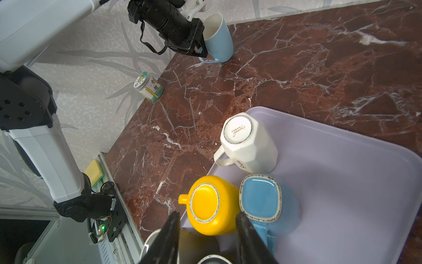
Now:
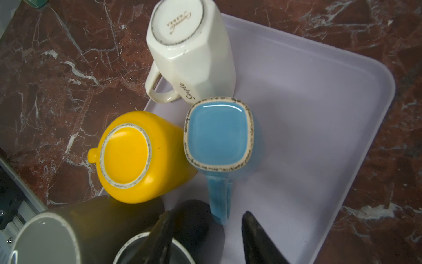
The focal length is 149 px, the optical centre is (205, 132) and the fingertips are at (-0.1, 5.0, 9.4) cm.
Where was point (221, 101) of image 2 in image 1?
[261, 177]
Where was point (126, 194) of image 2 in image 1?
[203, 227]
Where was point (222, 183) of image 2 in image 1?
[264, 231]
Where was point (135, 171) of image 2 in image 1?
[209, 212]
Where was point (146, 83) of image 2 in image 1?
[215, 154]
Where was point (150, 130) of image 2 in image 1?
[219, 189]
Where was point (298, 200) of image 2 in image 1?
out of view
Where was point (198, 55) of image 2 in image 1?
[248, 148]
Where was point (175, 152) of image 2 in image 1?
[233, 204]
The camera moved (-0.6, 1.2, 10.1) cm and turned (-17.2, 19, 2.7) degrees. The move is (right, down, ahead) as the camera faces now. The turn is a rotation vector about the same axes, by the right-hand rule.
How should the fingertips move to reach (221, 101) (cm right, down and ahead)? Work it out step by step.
Match in image 1: (261, 177)
Lens distortion: small, but non-square pixels can throw off triangulation
Estimated depth ~ 10.7 cm
Right of the camera = (x - centre x) * depth / focal length = (221 - 205) * 10.7 / 149 = 1.1 cm
Down from the camera = (y - centre y) * depth / focal length = (101 - 132) * 10.7 / 149 = -2.2 cm
From the fingertips = (right, down, depth) - fingertips = (1.1, -2.2, 10.7) - (-0.1, 5.0, 9.4) = (1.2, -7.2, 1.3) cm
Between the fingers? no
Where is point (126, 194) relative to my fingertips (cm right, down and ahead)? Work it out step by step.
Match in image 1: (203, 227)
Lens distortion: small
Without the rotation = (203, 227) rotated by (17.2, -19, -2.7) degrees = (158, 177)
Disparity in x = 158 - 126 = 32 px
Pixels from centre = 158 - 205 = -47 px
Depth = (focal length * move right - pixels from centre * move ahead) / disparity = (149 * (-0.6) - (-47) * 10.1) / 32 = (-89.4 - (-474.7)) / 32 = 385.3 / 32 = 12.0 cm
Right of the camera ~ -6.3 cm
Down from the camera ~ 4.7 cm
From the fingertips = (right, down, depth) - fingertips = (-6.3, 4.7, 12.0) - (-0.1, 5.0, 9.4) = (-6.2, -0.3, 2.6) cm
Between the fingers? no
